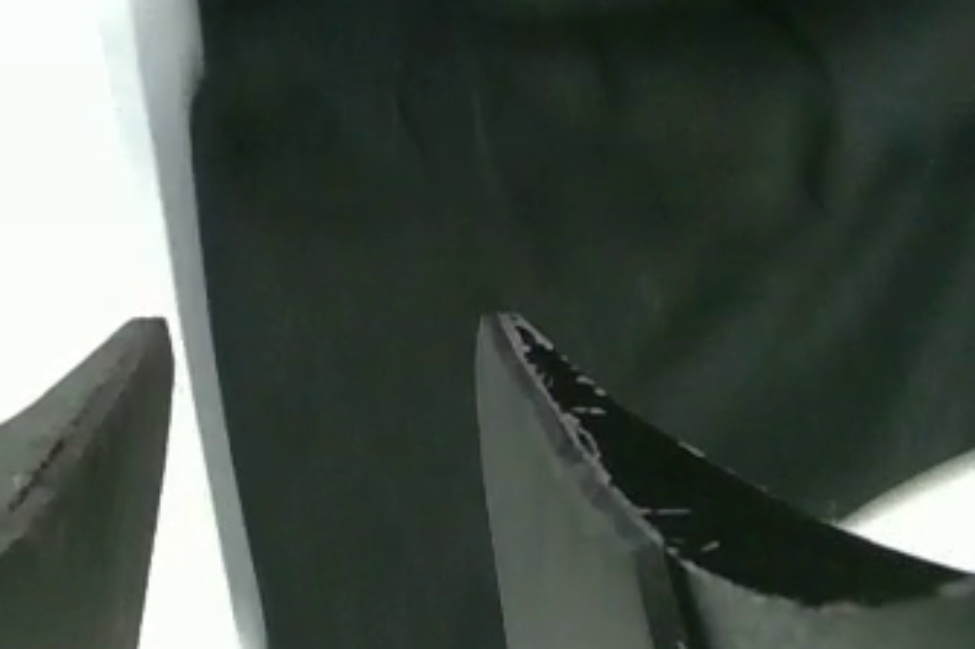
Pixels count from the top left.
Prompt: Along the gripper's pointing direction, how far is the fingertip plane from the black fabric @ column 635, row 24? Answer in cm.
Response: 11.4 centimeters

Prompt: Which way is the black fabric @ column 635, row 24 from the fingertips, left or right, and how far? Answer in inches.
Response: Right by 2.9 inches

